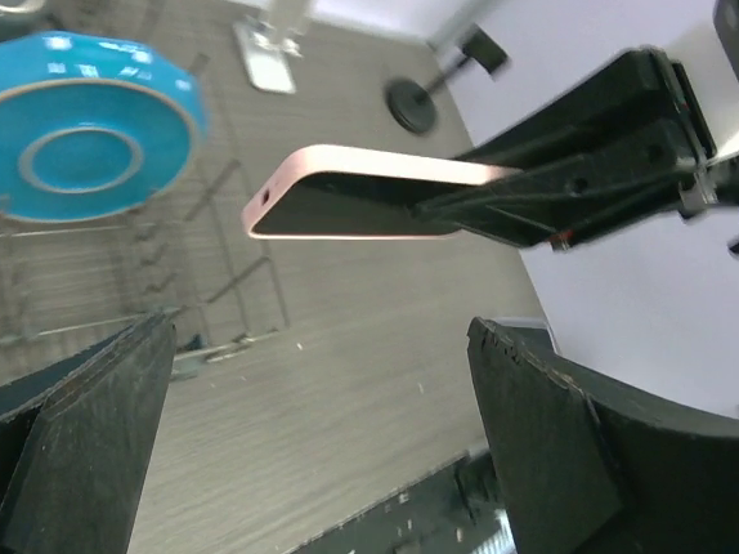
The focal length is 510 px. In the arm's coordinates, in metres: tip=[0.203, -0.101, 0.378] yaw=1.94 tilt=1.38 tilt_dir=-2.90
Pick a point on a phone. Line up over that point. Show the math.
Phone: pixel (328, 191)
Where the gripper would land: (86, 444)
Offset right in the image ≈ 0.025 m
Offset up in the image ≈ 0.074 m
Image right, in the arm's axes = (cos(yaw), sin(yaw)) = (cos(1.94), sin(1.94)) = (-0.361, 0.933)
Image up, in the arm's axes = (-sin(yaw), cos(yaw)) = (-0.933, -0.361)
Move = offset right * image right + offset up * image up = 0.025 * (-0.361, 0.933) + 0.074 * (-0.933, -0.361) = (-0.078, -0.003) m
Goal = tip + move = (0.203, -0.101) + (-0.078, -0.003) = (0.125, -0.104) m
Distance to move = sqrt((-0.078)^2 + (-0.003)^2) = 0.078 m
Already lined up (within 0.02 m)? 0.078 >= 0.02, so no
